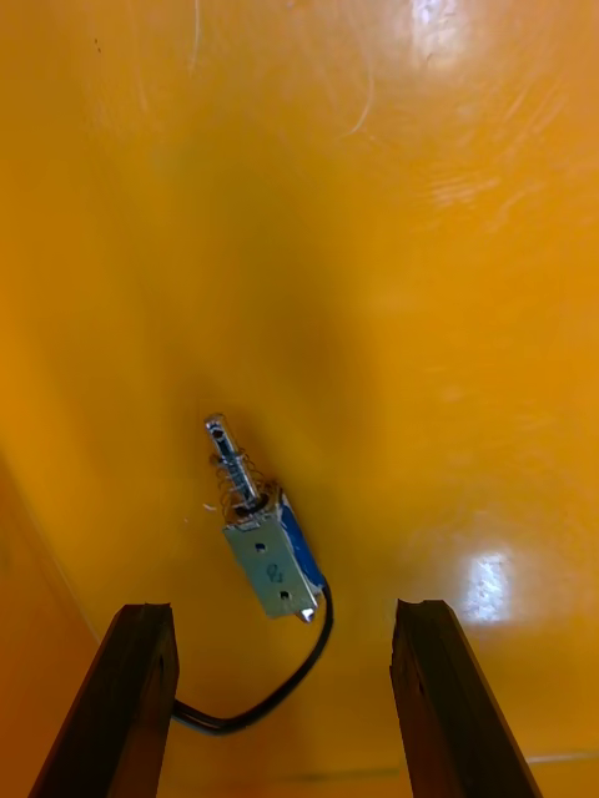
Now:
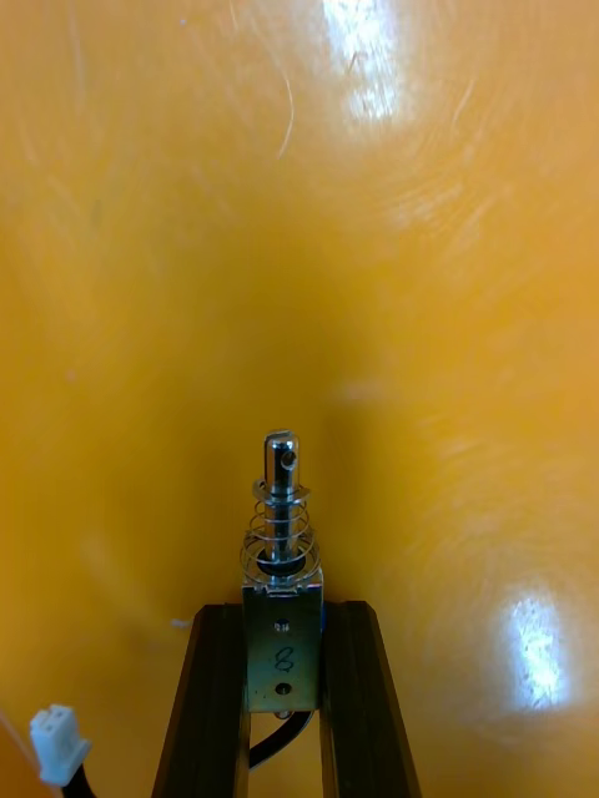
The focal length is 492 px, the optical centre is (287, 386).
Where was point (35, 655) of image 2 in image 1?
[90, 516]
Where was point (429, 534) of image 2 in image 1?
[423, 461]
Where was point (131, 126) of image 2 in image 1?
[234, 89]
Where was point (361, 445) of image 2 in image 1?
[380, 382]
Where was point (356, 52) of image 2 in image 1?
[432, 52]
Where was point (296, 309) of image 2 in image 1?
[346, 263]
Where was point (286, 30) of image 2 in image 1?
[377, 24]
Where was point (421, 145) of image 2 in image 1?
[472, 139]
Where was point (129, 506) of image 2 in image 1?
[184, 406]
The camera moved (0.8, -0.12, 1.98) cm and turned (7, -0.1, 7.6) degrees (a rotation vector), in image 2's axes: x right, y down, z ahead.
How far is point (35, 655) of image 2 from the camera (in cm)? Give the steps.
Same point in image 1: (90, 516)
Lens distortion: small
Corrected for the turn = (90, 516) rotated by (-7, 0.1, -7.6) degrees = (106, 609)
Parallax in x = 106 - 35 = 71 px
Pixels from centre = 106 - 287 = -181 px
Depth = (focal length * move right - pixels from centre * move ahead) / parallax = (492 * 0.8 - (-181) * 1.98) / 71 = (393.6 - (-358.38)) / 71 = 751.98 / 71 = 10.6 cm
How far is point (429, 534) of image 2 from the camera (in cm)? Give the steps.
Same point in image 1: (423, 461)
Lens distortion: small
Corrected for the turn = (423, 461) rotated by (-7, 0.1, -7.6) degrees = (440, 504)
Parallax in y = 504 - 534 = -30 px
Pixels from centre = 504 - 386 = 118 px
Depth = (focal length * move down - pixels from centre * move ahead) / parallax = (492 * (-0.12) - 118 * 1.98) / (-30) = (-59.04 - 233.64) / (-30) = -292.68 / (-30) = 9.8 cm
